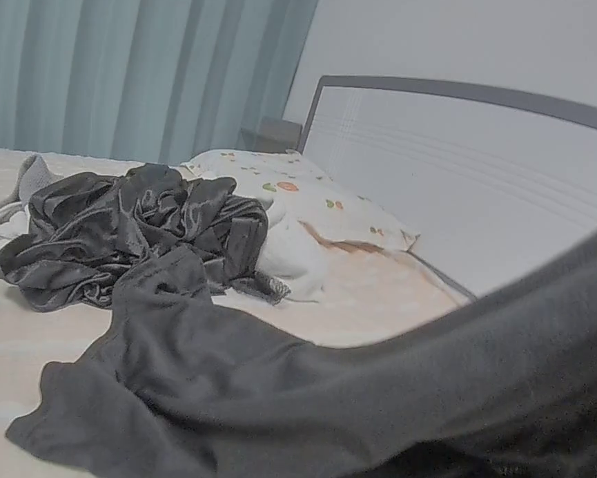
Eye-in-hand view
1. From this vantage point, how far off is pixel <289, 184>? (in centimetres)
approx. 82.3 cm
2. From this vantage point, how far off is pixel <325, 177>? (in centimetres)
approx. 115.1 cm
3. From this vantage point, how far off is pixel <567, 202>? (in centimetres)
approx. 58.7 cm
